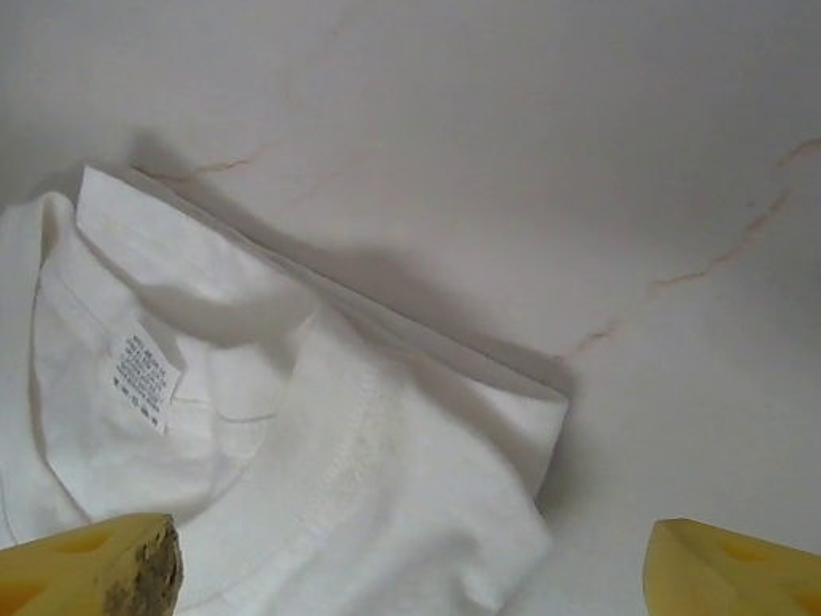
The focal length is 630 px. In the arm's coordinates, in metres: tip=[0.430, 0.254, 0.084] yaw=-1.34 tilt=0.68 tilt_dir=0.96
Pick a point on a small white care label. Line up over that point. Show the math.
Small white care label: at (143, 376)
Spot straight below the gripper: (545, 464)
Gap right in the picture ≈ -0.131 m
Gap up in the picture ≈ 0.017 m
Picture right, in the arm's axes = (cos(yaw), sin(yaw)) = (cos(-1.34), sin(-1.34)) = (0.229, -0.973)
Picture up, in the arm's axes = (-sin(yaw), cos(yaw)) = (0.973, 0.229)
Move = gap right × picture right + gap up × picture up = -0.131 × (0.229, -0.973) + 0.017 × (0.973, 0.229) = (-0.013, 0.131) m
New position = tip + move = (0.430, 0.254) + (-0.013, 0.131) = (0.417, 0.385) m
Distance to move = √((-0.013)² + 0.131²) = 0.132 m
Lined up before moving (within 0.02 m)? 0.132 ≥ 0.02, so no
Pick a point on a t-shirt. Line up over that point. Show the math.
T-shirt: at (346, 463)
Spot straight below the gripper: (545, 464)
Gap right in the picture ≈ -0.051 m
Gap up in the picture ≈ -0.003 m
Picture right, in the arm's axes = (cos(yaw), sin(yaw)) = (cos(-1.34), sin(-1.34)) = (0.229, -0.973)
Picture up, in the arm's axes = (-sin(yaw), cos(yaw)) = (0.973, 0.229)
Move = gap right × picture right + gap up × picture up = -0.051 × (0.229, -0.973) + (-0.003) × (0.973, 0.229) = (-0.015, 0.049) m
New position = tip + move = (0.430, 0.254) + (-0.015, 0.049) = (0.415, 0.303) m
Distance to move = √((-0.015)² + 0.049²) = 0.051 m
Lined up before moving (within 0.02 m)? 0.051 ≥ 0.02, so no
